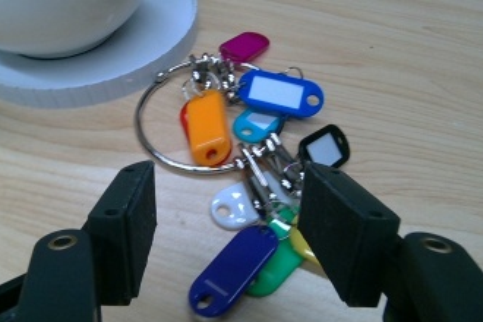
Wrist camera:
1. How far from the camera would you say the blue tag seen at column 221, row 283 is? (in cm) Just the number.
12.7
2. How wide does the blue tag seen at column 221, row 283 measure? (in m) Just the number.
0.017
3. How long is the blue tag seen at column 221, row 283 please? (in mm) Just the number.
46
